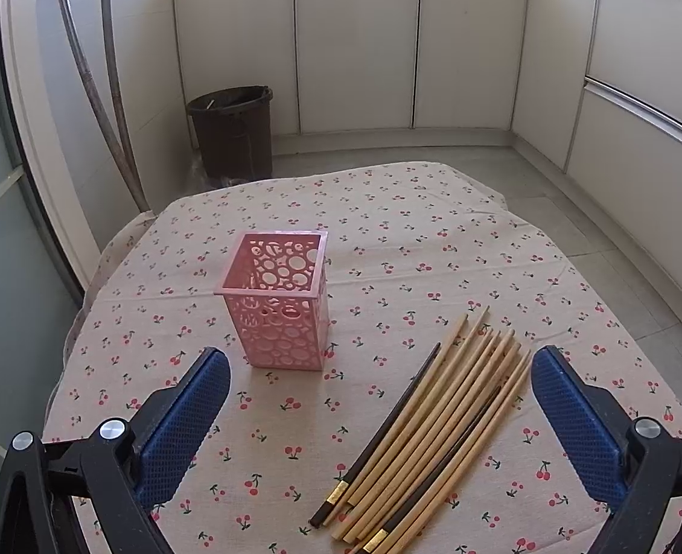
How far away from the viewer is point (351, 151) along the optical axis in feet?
4.261

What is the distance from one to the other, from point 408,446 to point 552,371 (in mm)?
202

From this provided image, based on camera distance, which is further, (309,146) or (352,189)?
(309,146)

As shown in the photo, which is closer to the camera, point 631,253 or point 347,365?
point 347,365

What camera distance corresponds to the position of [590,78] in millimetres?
751

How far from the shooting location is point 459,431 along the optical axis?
269 mm

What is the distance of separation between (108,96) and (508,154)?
4.383ft

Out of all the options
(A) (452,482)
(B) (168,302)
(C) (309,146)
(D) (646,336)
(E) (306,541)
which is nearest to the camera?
(E) (306,541)

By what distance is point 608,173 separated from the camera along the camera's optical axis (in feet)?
2.568

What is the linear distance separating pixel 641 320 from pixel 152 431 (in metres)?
0.914

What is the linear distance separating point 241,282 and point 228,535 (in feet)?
0.669

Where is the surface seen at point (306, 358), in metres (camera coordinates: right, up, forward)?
(-0.030, -0.070, 0.313)

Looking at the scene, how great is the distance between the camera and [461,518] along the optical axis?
0.713 feet

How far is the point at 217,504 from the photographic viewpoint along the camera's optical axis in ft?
0.768

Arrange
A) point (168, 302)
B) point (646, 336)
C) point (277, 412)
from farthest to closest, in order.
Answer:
point (646, 336) → point (168, 302) → point (277, 412)

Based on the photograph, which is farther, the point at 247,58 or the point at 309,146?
the point at 309,146

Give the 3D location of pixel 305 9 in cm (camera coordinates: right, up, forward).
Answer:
(-13.6, 82.4, 93.9)

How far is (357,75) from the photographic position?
3.629 feet

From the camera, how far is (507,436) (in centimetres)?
26.3

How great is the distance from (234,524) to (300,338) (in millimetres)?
160

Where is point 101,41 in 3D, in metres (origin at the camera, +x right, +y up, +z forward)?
(-0.534, 0.478, 0.554)

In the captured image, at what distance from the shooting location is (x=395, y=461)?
10.09 inches

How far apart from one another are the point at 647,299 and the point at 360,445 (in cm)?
83.6
